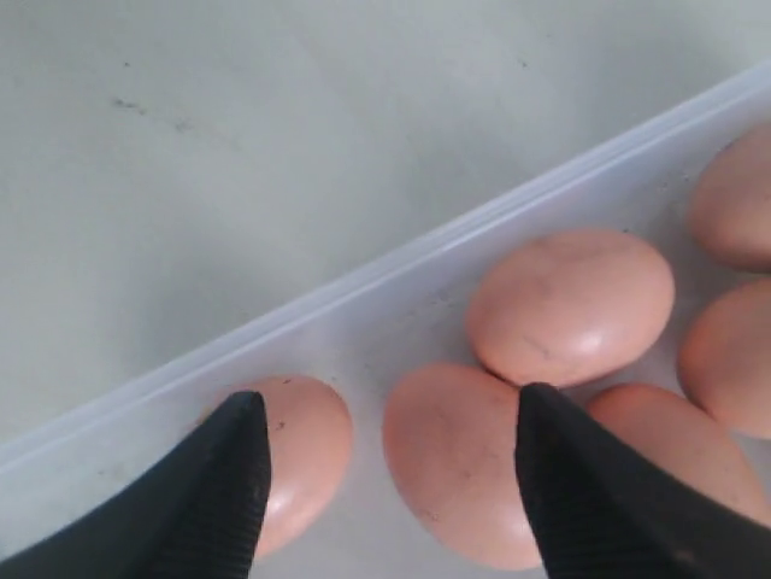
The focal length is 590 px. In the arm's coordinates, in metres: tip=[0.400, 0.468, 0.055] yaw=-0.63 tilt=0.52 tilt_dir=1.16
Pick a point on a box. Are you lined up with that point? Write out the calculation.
Box: at (389, 319)
Where the gripper would land: (403, 416)
Gap right in the picture ≈ -0.008 m
Gap up in the picture ≈ 0.028 m
Picture right, in the arm's axes = (cos(yaw), sin(yaw)) = (cos(-0.63), sin(-0.63)) = (0.808, -0.589)
Picture up, in the arm's axes = (-sin(yaw), cos(yaw)) = (0.589, 0.808)
Move = gap right * picture right + gap up * picture up = -0.008 * (0.808, -0.589) + 0.028 * (0.589, 0.808) = (0.010, 0.027) m
Target = tip + move = (0.400, 0.468) + (0.010, 0.027) = (0.410, 0.495) m
Length of the move = sqrt(0.010^2 + 0.027^2) = 0.029 m
Lined up (within 0.02 m)? 0.029 >= 0.02, so no
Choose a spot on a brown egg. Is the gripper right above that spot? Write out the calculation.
Brown egg: at (576, 304)
Where the gripper would land: (403, 416)
Gap right in the picture ≈ 0.044 m
Gap up in the picture ≈ 0.030 m
Picture right, in the arm's axes = (cos(yaw), sin(yaw)) = (cos(-0.63), sin(-0.63)) = (0.808, -0.589)
Picture up, in the arm's axes = (-sin(yaw), cos(yaw)) = (0.589, 0.808)
Move = gap right * picture right + gap up * picture up = 0.044 * (0.808, -0.589) + 0.030 * (0.589, 0.808) = (0.053, -0.002) m
Target = tip + move = (0.400, 0.468) + (0.053, -0.002) = (0.453, 0.466) m
Length of the move = sqrt(0.053^2 + (-0.002)^2) = 0.053 m
Lined up (within 0.02 m)? 0.053 >= 0.02, so no
